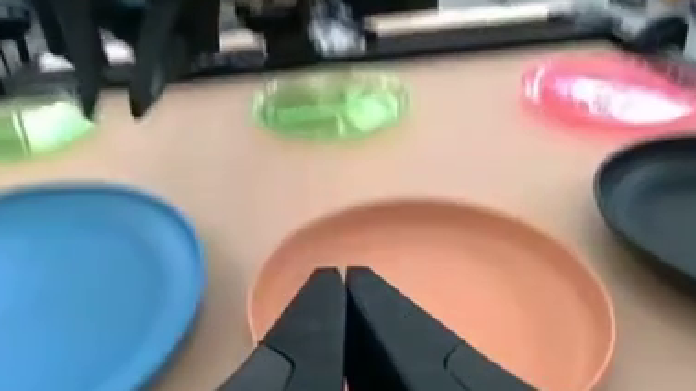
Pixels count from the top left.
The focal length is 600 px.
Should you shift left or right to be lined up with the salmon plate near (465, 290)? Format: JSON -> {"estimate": "right"}
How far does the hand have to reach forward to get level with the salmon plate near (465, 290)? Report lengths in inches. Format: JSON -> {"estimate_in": 8.5}
